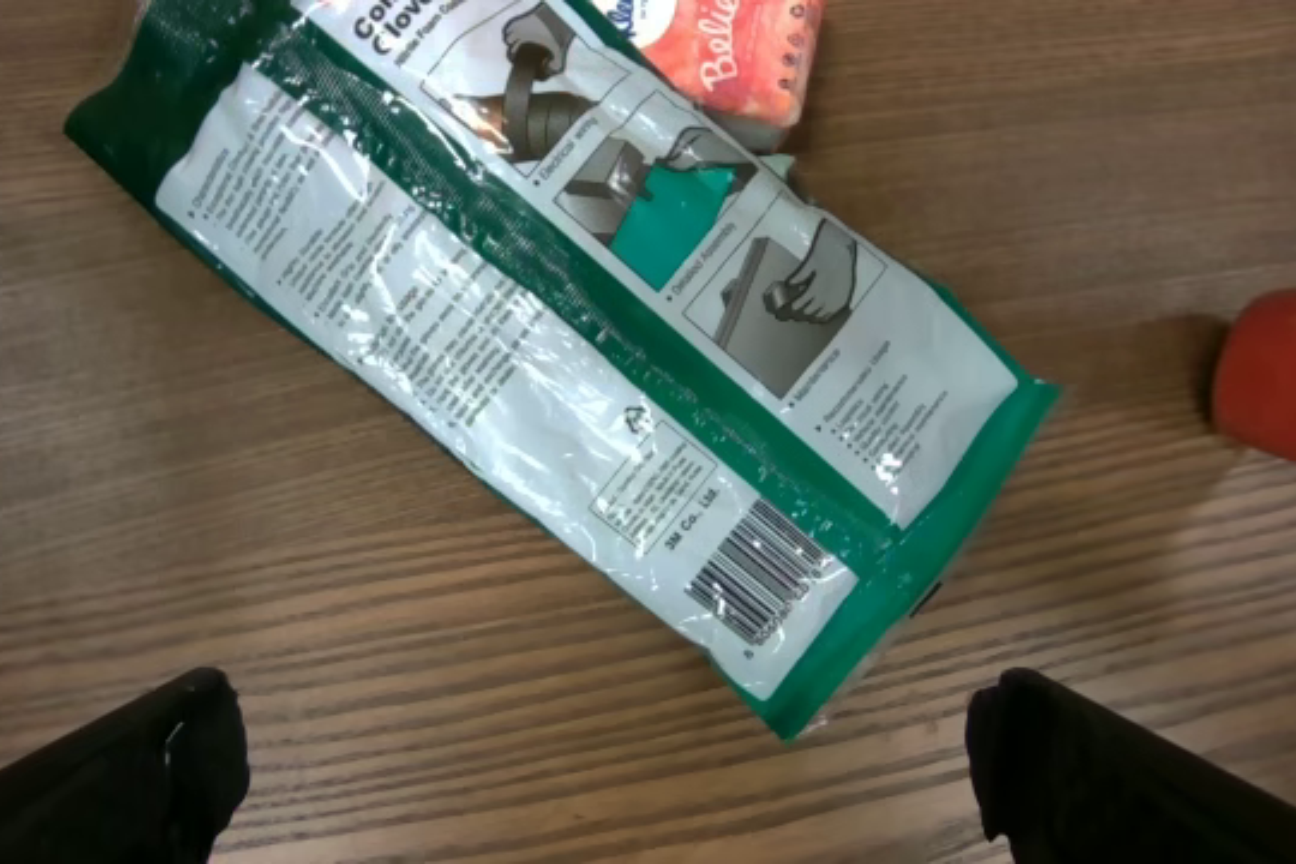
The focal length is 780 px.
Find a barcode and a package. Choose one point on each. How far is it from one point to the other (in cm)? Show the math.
Barcode: at (757, 574), depth: about 23.2 cm
Package: at (738, 404), depth: about 22.5 cm
Difference in the image plane: about 5.1 cm
Depth difference = 23.2 - 22.5 = 0.7 cm
Total distance = sqrt(difference in the image plane^2 + depth difference^2) = sqrt(5.1^2 + 0.7^2) = 5.1 cm
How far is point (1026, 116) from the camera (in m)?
0.290
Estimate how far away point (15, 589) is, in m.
0.233
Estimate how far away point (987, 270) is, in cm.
28.4
